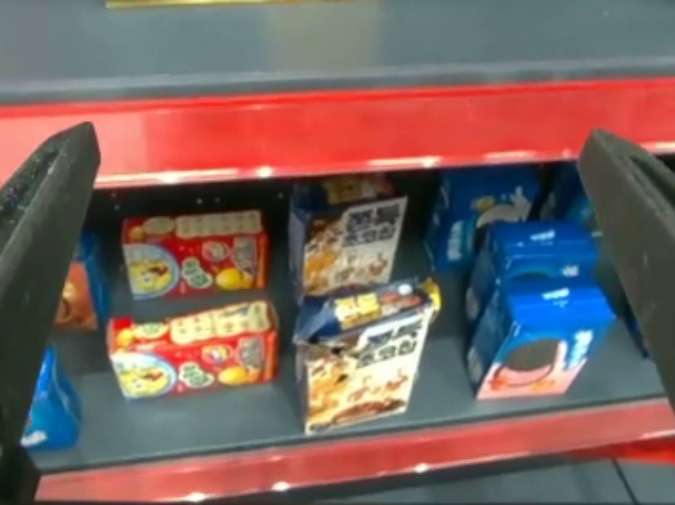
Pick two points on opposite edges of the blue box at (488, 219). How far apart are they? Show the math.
Real span: about 10.4 cm
Edge pixels: (430, 219), (525, 219)
Apparent span = 525 - 430 = 95 px
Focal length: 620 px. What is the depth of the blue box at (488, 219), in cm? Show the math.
Distance from the camera = focal length * real span / apparent span = 620 * 10.4 / 95 = 67.9 cm
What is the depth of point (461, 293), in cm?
70.1
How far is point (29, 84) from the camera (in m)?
0.279
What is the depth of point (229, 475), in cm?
58.7
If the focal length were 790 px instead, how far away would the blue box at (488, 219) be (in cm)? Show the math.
Distance from the camera = focal length * real span / apparent span = 790 * 10.4 / 95 = 86.5 cm
